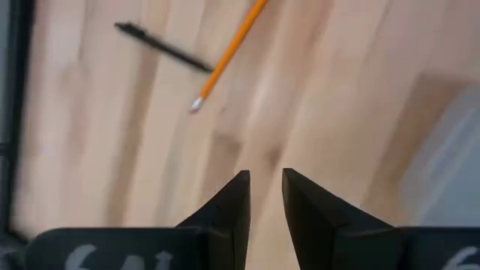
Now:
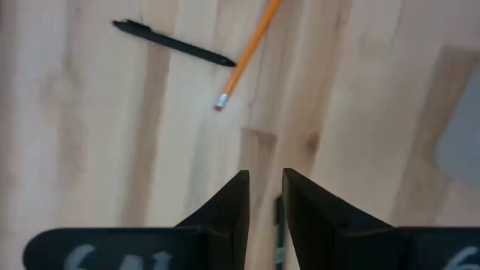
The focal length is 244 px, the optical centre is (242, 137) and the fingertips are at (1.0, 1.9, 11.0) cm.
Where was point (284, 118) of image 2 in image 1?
[251, 127]
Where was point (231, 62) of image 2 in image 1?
[209, 68]
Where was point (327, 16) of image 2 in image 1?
[302, 30]
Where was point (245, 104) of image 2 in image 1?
[218, 109]
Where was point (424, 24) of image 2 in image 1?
[403, 46]
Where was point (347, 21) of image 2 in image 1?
[322, 36]
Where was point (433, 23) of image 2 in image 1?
[412, 47]
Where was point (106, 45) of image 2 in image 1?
[110, 44]
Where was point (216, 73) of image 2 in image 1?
[195, 77]
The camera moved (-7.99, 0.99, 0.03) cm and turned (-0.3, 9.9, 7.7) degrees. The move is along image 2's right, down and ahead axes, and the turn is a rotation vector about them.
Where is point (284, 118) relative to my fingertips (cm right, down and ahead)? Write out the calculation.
Same point in image 1: (251, 127)
Lens distortion: small
With the camera's turn undone = (251, 127) rotated by (0.3, -9.9, -7.7) degrees = (207, 127)
Parallax in x = 207 − 284 = -77 px
Pixels from centre = 207 − 242 = -35 px
Depth = (focal length × move right − pixels from centre × move ahead) / parallax = (244 × (-7.99) − (-35) × 0.03) / (-77) = (-1949.56 − (-1.05)) / (-77) = -1948.51 / (-77) = 25.3 cm
Right of the camera = (x − centre x) × depth / focal length = (284 − 242) × 25.3 / 244 = 4.4 cm
Down from the camera = (y − centre y) × depth / focal length = (118 − 137) × 25.3 / 244 = -2.0 cm
Offset = (right, down, depth) − fingertips = (4.4, -2.0, 25.3) − (1.0, 1.9, 11.0) = (3.4, -3.9, 14.3) cm
Is that point where the fingertips would close? no
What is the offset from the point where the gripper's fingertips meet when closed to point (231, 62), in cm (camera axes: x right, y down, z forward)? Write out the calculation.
Same point in image 1: (209, 68)
Lens distortion: small
With the camera's turn undone = (209, 68) rotated by (0.3, -9.9, -7.7) degrees = (155, 72)
Parallax in x = 155 − 231 = -76 px
Pixels from centre = 155 − 242 = -87 px
Depth = (focal length × move right − pixels from centre × move ahead) / parallax = (244 × (-7.99) − (-87) × 0.03) / (-76) = (-1949.56 − (-2.61)) / (-76) = -1946.95 / (-76) = 25.6 cm
Right of the camera = (x − centre x) × depth / focal length = (231 − 242) × 25.6 / 244 = -1.2 cm
Down from the camera = (y − centre y) × depth / focal length = (62 − 137) × 25.6 / 244 = -7.9 cm
Offset = (right, down, depth) − fingertips = (-1.2, -7.9, 25.6) − (1.0, 1.9, 11.0) = (-2.2, -9.8, 14.6) cm
Is that point where the fingertips would close? no
